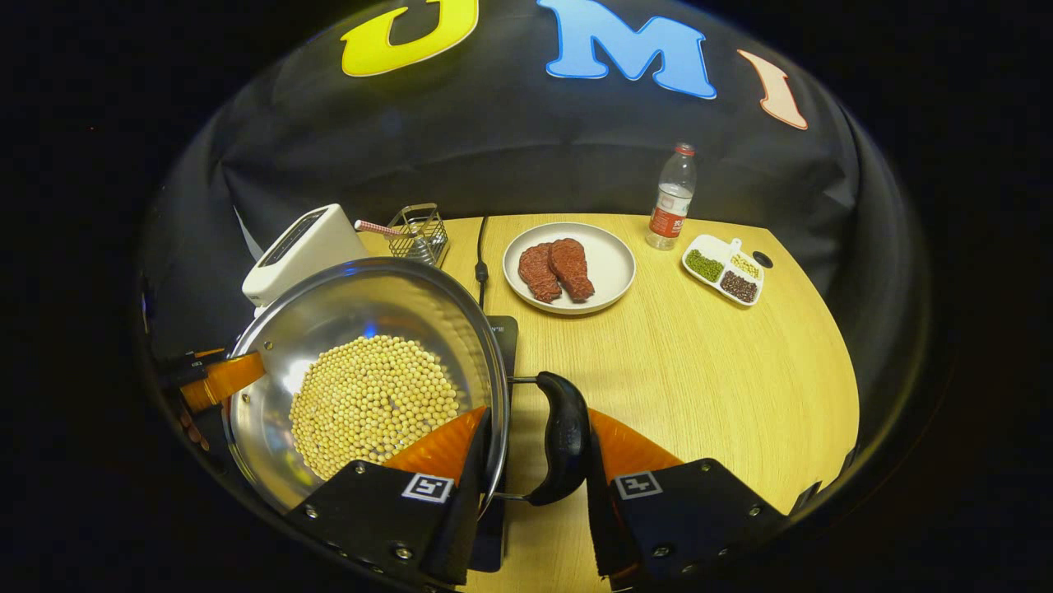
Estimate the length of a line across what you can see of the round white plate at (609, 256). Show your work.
True size ≈ 20.7 cm
Edges: (503, 268), (635, 268)
Apparent size = 635 - 503 = 132 px
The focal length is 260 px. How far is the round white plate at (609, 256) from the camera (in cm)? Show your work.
Distance = focal length · true size / apparent size = 260 · 20.7 / 132 = 40.8 cm
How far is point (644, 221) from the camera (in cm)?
51.2
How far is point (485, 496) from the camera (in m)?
0.076
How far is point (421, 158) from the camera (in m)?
0.434
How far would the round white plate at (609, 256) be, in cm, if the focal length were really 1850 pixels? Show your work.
Distance = focal length · true size / apparent size = 1850 · 20.7 / 132 = 290.1 cm
